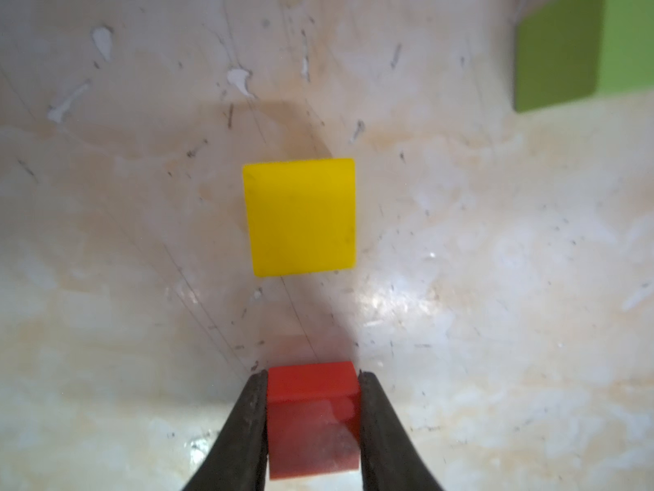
(1) Could you check if the spot at column 577, row 413 is closer to the camera than 10 centimetres? True or false?
Solution: False.
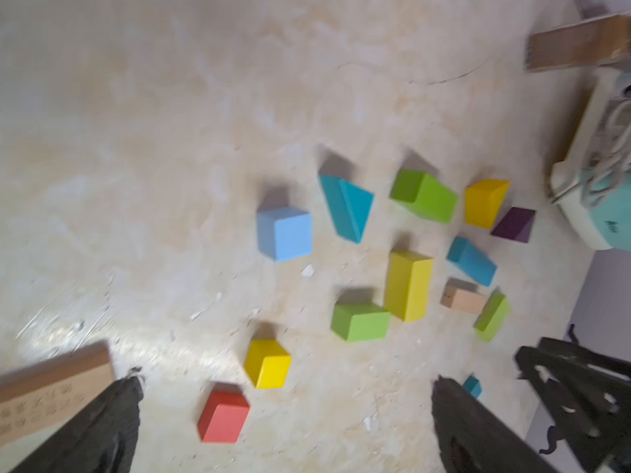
(2) Could you check if the spot at column 521, row 312 is closer to the camera than 20 centimetres? True or false?
Solution: False.
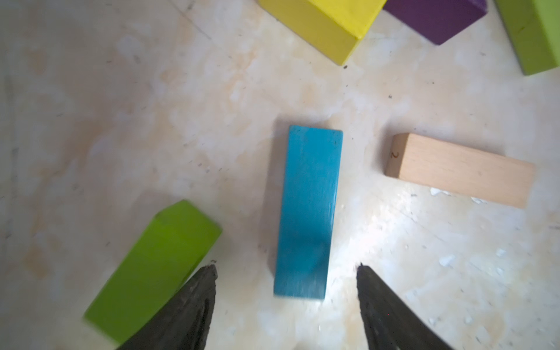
(3) Could you check if the spot at column 513, row 209 is closer to the camera than 5.6 centimetres? True or false?
Solution: False.
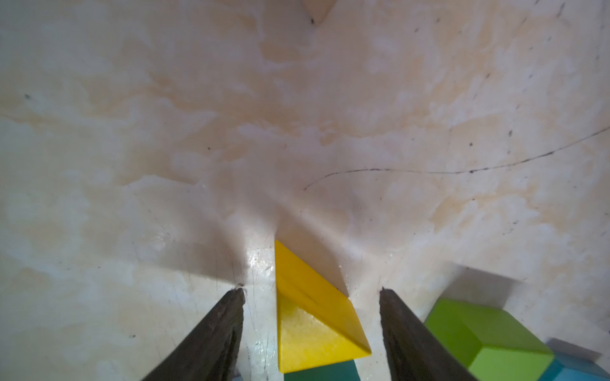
(4) Could you check if the spot at column 184, row 291 is closer to the camera than 4 centimetres? True or false?
Solution: False.
